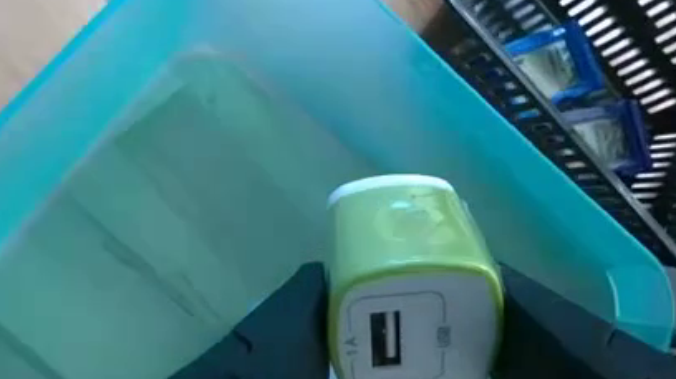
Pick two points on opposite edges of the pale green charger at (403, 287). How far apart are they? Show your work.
Real size ≈ 2.7 cm
Edges: (330, 287), (501, 287)
Apparent size = 501 − 330 = 171 px
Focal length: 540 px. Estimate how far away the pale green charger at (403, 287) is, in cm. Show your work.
Depth = focal length × real size ÷ apparent size = 540 × 2.7 ÷ 171 = 8.5 cm
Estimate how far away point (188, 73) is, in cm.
18.5
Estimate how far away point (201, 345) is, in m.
0.173
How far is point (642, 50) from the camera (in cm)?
25.9
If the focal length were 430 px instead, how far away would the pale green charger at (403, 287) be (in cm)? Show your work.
Depth = focal length × real size ÷ apparent size = 430 × 2.7 ÷ 171 = 6.8 cm
